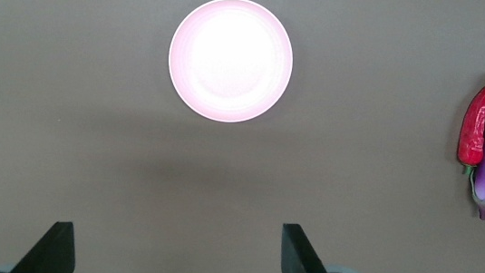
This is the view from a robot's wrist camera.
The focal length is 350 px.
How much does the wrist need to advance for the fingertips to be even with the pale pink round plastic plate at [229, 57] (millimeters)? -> 424
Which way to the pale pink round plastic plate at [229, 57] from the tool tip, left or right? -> right
